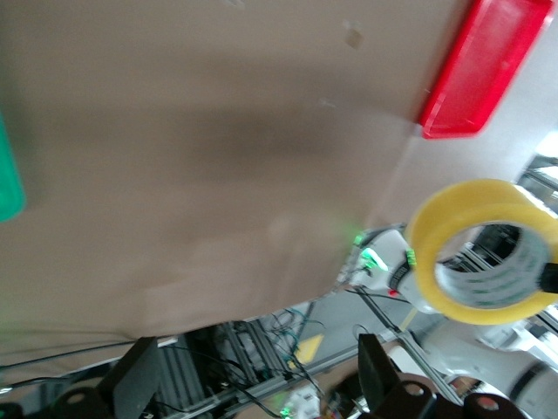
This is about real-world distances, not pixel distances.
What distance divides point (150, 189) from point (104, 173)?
0.077 meters

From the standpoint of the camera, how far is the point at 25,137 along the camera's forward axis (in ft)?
1.387

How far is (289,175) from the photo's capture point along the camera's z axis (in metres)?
0.699

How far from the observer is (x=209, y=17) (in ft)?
1.466

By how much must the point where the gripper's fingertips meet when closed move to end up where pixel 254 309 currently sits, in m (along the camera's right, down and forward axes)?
(-0.067, 0.207, 0.781)

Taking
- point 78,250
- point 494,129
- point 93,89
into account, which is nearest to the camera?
point 93,89

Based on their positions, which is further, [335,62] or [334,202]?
[334,202]

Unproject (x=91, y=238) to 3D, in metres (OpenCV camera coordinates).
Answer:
(-0.315, 0.042, 0.557)

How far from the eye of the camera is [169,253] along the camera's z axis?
2.176 ft

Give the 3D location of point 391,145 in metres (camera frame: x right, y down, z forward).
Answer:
(0.264, -0.163, 0.809)

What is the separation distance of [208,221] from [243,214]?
7.6cm

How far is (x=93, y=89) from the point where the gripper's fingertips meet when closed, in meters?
0.415

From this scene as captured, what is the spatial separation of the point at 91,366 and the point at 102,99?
0.608 meters

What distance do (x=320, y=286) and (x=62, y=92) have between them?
849mm

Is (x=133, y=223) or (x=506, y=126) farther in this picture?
(x=506, y=126)

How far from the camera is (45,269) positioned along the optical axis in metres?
0.547

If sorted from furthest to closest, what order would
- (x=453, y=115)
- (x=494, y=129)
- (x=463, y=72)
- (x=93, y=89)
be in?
1. (x=494, y=129)
2. (x=453, y=115)
3. (x=463, y=72)
4. (x=93, y=89)

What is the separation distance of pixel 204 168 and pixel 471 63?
2.169 feet

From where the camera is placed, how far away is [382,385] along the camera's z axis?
11.3 cm

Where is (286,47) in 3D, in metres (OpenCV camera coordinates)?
(0.007, -0.259, 0.527)

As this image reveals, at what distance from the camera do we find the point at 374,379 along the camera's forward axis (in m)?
0.119

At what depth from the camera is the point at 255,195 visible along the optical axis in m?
0.686

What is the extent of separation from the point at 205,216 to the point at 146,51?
0.309 metres

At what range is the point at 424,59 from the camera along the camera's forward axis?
0.693m

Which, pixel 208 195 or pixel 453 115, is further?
pixel 453 115

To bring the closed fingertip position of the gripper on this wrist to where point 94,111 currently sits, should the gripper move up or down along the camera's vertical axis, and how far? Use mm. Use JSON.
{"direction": "up", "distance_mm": 197}

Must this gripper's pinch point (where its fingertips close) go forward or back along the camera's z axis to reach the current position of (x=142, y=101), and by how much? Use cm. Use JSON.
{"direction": "forward", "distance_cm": 30.4}
